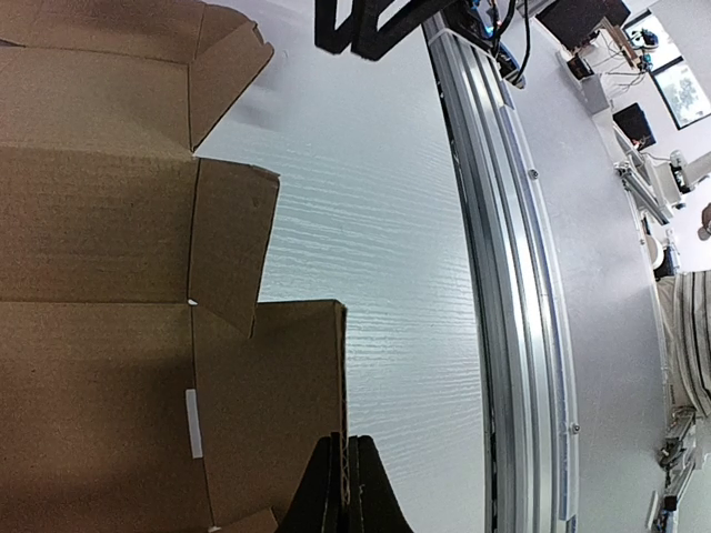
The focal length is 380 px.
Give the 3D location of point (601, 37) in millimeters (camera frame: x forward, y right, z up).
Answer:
(2344, 2208, 1915)

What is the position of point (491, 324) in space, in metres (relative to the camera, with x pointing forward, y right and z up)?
(0.264, 0.109, -0.048)

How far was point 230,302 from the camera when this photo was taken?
138 millimetres

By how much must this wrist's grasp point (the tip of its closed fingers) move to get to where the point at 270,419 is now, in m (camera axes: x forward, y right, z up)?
(0.031, -0.026, -0.004)

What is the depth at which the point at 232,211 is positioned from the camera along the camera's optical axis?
13.2 cm

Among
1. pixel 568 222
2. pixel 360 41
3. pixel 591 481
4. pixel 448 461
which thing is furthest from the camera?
pixel 568 222

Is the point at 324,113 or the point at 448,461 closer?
the point at 448,461

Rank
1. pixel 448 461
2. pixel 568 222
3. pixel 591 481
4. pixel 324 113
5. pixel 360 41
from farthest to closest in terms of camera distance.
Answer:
pixel 568 222 → pixel 591 481 → pixel 324 113 → pixel 448 461 → pixel 360 41

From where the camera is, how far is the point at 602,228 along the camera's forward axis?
44.1cm

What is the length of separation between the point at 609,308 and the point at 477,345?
26.4 cm

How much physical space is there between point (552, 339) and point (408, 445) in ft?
0.553

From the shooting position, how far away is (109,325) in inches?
5.26

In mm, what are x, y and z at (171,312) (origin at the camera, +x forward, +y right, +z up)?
(149, -74, -22)

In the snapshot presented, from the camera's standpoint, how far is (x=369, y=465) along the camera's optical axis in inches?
2.99

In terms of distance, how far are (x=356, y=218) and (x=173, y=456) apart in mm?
160

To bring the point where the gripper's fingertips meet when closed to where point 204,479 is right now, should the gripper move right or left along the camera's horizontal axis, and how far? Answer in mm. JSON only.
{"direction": "left", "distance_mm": 60}

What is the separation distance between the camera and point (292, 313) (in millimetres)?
122

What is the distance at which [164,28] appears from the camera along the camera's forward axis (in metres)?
0.185

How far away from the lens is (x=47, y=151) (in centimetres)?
11.9

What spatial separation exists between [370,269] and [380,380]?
6.3 cm

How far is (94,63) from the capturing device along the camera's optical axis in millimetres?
158

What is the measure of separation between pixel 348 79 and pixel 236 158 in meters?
0.119

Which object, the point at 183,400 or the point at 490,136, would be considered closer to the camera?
the point at 183,400

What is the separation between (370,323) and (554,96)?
1.722ft

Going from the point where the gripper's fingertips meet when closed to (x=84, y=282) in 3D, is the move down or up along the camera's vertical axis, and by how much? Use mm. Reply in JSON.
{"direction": "up", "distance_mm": 43}

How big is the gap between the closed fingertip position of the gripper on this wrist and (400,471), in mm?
120

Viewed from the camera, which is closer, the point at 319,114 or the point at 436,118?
the point at 319,114
